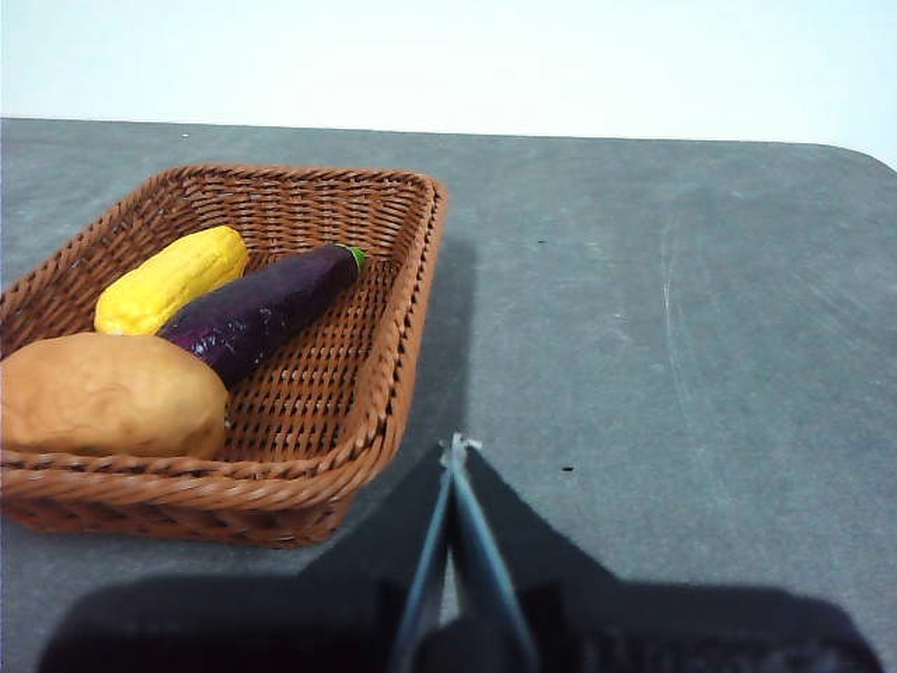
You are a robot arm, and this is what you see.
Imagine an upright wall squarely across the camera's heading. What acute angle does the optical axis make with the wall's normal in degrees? 34 deg
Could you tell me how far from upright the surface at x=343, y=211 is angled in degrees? 16 deg
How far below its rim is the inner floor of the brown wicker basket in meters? 0.055 metres
